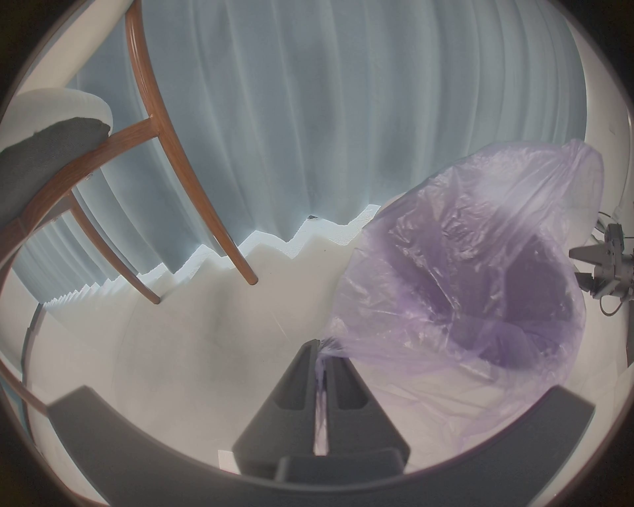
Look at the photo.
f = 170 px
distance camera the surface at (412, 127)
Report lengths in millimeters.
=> 329 millimeters
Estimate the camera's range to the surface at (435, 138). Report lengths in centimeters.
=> 41 centimeters
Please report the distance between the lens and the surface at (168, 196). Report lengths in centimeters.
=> 37 centimeters
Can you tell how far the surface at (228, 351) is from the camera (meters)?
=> 0.31 meters
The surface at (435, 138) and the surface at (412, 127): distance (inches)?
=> 7 inches
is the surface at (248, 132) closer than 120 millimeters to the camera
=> no
